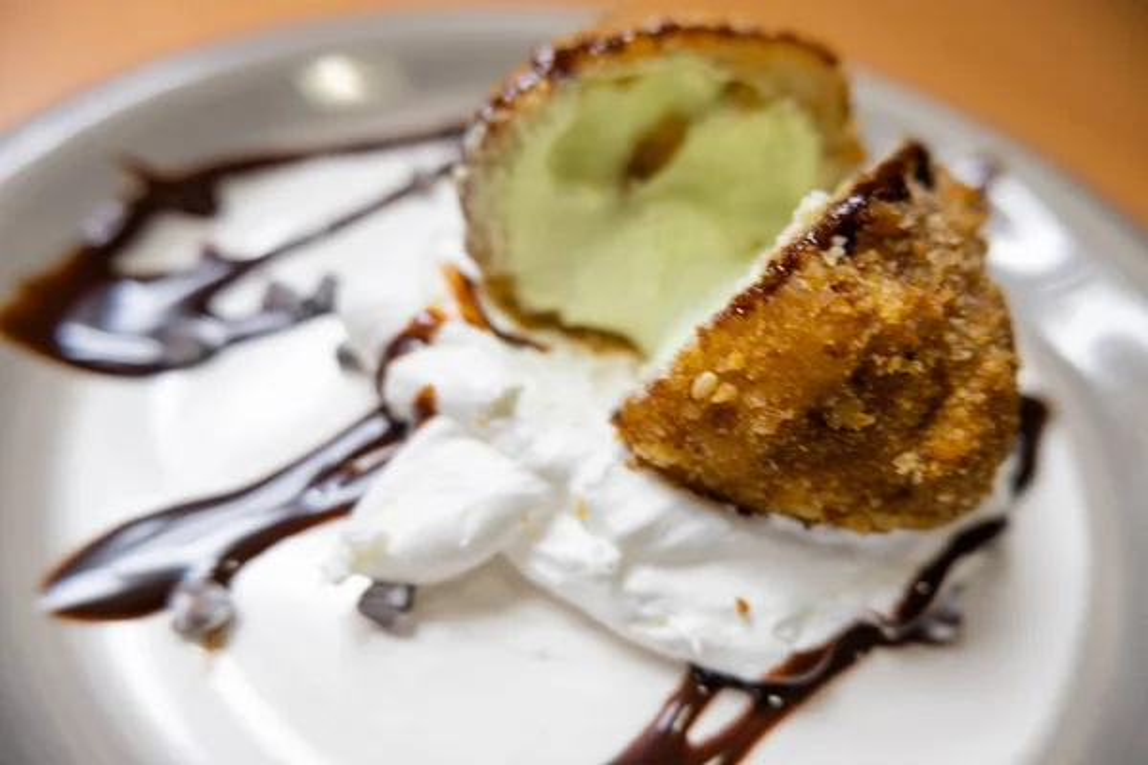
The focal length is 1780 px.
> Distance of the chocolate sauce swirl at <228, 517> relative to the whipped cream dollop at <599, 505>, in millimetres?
60
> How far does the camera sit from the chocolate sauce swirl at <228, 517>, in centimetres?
28.4
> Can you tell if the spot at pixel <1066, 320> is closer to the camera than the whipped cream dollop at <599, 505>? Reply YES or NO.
NO
